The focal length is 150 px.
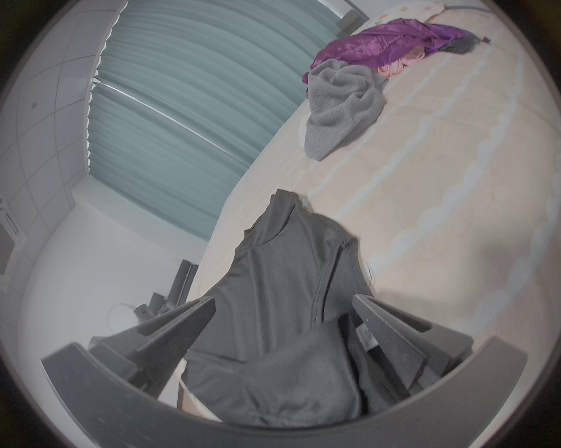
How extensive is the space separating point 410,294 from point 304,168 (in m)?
0.293

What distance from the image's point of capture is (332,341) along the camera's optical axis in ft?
0.320

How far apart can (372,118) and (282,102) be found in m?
1.354

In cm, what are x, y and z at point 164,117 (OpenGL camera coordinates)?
(-123.5, 112.7, -114.4)

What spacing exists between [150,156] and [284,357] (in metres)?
2.306

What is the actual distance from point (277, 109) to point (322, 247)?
1492mm

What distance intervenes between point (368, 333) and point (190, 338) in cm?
11.6

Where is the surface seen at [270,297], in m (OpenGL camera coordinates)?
(-0.014, -0.102, -0.200)

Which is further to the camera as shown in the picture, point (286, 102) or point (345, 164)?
point (286, 102)

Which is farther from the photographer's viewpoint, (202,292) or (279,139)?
(279,139)

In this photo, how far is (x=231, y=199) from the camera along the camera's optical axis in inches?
43.41

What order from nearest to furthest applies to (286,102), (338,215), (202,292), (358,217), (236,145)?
(358,217), (338,215), (202,292), (286,102), (236,145)

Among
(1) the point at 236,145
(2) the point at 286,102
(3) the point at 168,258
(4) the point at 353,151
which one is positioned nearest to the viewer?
(4) the point at 353,151

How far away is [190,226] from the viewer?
7.708ft

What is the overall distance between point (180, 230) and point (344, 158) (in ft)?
9.425

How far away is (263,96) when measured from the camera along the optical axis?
1116mm

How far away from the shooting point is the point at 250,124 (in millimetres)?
1282

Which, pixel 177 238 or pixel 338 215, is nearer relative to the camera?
pixel 338 215

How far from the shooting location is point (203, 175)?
1.665 meters

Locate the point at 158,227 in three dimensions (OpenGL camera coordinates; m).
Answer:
(-2.014, -0.054, -2.083)

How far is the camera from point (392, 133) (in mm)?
150

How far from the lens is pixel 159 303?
1.573 metres

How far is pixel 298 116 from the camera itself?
71.4 cm
